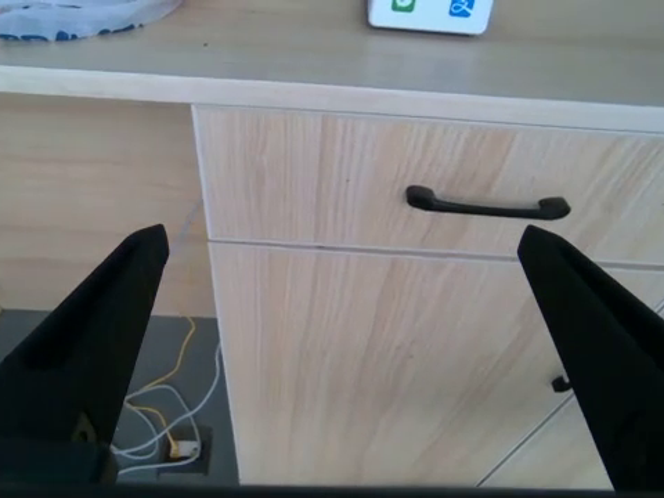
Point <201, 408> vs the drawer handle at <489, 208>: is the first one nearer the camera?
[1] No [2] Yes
1
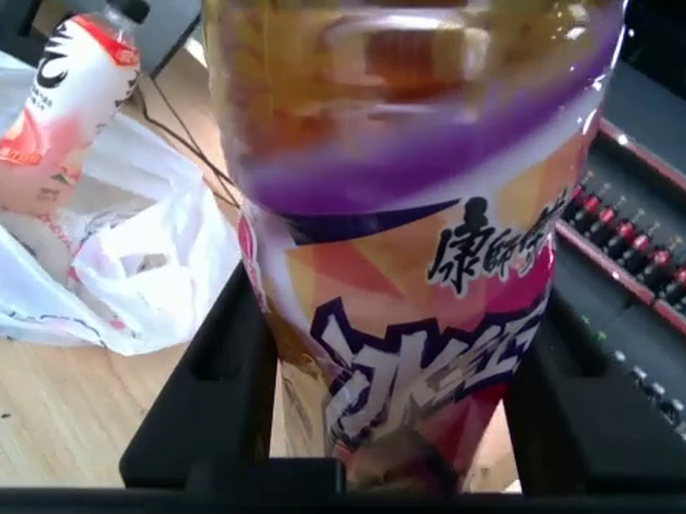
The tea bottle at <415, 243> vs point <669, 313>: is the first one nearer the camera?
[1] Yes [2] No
1
